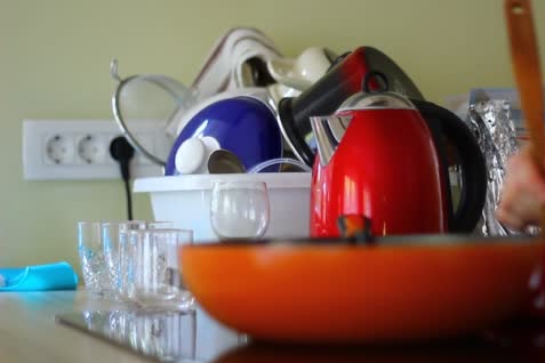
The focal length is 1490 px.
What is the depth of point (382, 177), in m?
1.741
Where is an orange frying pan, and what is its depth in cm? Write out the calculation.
Pixel: (362, 287)
Endpoints: (187, 287), (527, 283)
Span in pixels = √((527 - 187)² + (287 - 283)²) = 340 px
Physical span ≈ 28.0 cm
Distance = focal length · physical span / span in pixels = 1490 · 28.0 / 340 = 122.7 cm
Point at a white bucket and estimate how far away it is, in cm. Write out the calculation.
Pixel: (199, 195)
Endpoints: (133, 191), (306, 204)
Span in pixels = √((306 - 133)² + (204 - 191)²) = 173 px
Physical span ≈ 22.7 cm
Distance = focal length · physical span / span in pixels = 1490 · 22.7 / 173 = 195.5 cm
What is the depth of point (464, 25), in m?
2.508
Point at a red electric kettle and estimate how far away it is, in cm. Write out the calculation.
Pixel: (390, 166)
Endpoints: (314, 136), (483, 200)
Span in pixels = √((483 - 314)² + (200 - 136)²) = 181 px
Physical span ≈ 21.4 cm
Distance = focal length · physical span / span in pixels = 1490 · 21.4 / 181 = 176.2 cm
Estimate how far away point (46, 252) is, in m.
2.313
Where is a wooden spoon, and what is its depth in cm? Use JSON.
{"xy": [531, 94], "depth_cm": 130.8}
